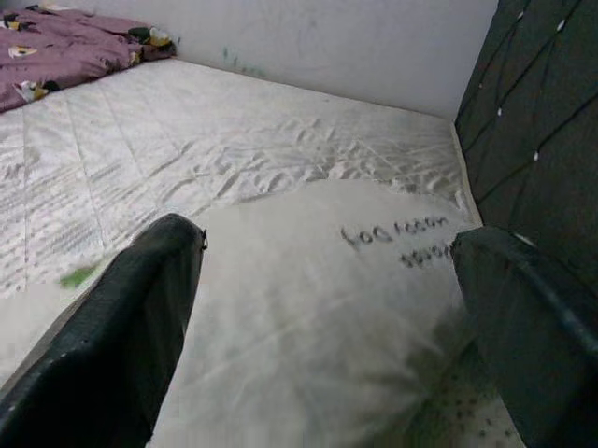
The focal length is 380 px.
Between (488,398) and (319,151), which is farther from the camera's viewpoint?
(319,151)

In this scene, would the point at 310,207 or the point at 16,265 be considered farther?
the point at 16,265

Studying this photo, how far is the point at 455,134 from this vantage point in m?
1.15

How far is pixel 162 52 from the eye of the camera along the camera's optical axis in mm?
1414

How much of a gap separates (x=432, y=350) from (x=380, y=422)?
9.1cm

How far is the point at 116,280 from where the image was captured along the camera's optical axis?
0.215ft

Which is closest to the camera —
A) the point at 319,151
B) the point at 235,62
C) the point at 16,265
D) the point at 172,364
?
the point at 172,364

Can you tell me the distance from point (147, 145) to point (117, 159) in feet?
0.29

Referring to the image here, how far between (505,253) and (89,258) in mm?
599

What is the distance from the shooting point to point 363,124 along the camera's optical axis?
3.756 ft

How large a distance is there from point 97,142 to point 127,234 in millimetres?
353

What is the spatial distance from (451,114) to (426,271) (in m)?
1.04

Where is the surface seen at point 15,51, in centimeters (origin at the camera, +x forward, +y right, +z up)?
(116.5, -86.9, 51.7)

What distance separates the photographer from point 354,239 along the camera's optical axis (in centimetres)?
39.2

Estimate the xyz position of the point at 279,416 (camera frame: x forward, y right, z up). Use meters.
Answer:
(0.253, -0.013, -0.131)

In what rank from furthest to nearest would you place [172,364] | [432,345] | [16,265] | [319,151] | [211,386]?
[319,151]
[16,265]
[432,345]
[211,386]
[172,364]

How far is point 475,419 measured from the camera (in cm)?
42.8

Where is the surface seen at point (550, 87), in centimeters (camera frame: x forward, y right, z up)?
(62.3, 41.1, 21.9)

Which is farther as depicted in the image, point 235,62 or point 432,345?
point 235,62

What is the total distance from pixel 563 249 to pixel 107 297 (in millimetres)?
547

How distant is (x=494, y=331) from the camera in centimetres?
8.4

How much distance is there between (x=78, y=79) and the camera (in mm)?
1113

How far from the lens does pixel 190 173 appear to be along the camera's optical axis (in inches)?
31.25
